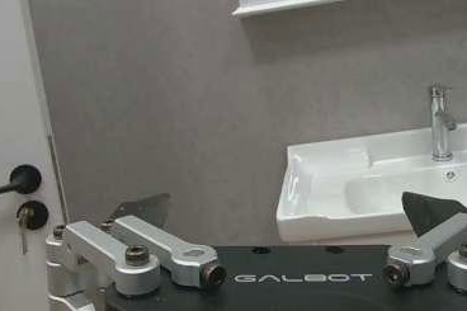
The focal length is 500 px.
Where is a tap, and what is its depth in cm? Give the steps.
Location: (443, 125)
Endpoints: (441, 85), (445, 160)
Size in the image = √((445 − 441)² + (160 − 85)²) = 75 px
Physical size ≈ 19.3 cm
Depth = focal length × physical size / size in the image = 500 × 19.3 / 75 = 128.7 cm
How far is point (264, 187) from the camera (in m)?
1.395
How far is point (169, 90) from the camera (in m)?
1.392
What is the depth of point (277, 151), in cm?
137.8
